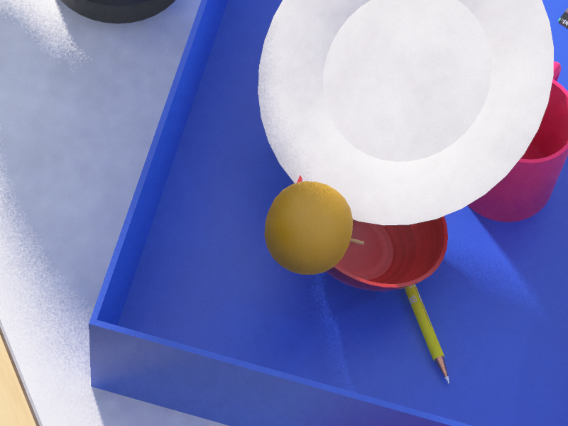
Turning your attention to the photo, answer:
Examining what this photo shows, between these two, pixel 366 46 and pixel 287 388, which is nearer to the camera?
pixel 287 388

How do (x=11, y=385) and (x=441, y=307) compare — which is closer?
(x=441, y=307)

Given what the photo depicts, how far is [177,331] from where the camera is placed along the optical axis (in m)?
1.541

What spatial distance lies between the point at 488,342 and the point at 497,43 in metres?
0.235

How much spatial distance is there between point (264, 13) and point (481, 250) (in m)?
0.275

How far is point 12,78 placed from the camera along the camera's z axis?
1.634 metres

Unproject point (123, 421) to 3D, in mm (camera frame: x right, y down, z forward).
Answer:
(-120, 157, 1509)

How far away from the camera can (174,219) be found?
158.4 cm

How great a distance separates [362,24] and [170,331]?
0.278m

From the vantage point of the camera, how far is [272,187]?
1.603 meters

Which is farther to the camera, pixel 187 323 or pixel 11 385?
pixel 11 385

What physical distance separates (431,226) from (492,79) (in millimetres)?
137

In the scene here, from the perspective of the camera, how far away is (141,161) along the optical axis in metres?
1.609

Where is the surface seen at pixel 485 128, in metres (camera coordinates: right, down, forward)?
(0.149, -0.063, 1.485)

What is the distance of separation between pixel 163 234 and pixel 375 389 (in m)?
0.208

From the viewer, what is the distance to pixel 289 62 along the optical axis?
5.096 feet

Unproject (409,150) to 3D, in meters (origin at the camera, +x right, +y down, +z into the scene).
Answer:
(0.094, -0.047, 1.510)

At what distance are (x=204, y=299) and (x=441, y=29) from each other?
0.907 ft

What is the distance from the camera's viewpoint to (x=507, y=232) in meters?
1.600

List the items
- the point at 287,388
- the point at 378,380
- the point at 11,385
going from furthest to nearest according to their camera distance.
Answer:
the point at 11,385, the point at 378,380, the point at 287,388

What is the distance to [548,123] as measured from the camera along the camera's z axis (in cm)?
159.3

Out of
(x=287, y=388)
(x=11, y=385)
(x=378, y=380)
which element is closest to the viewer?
(x=287, y=388)

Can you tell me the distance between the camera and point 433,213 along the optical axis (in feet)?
4.866
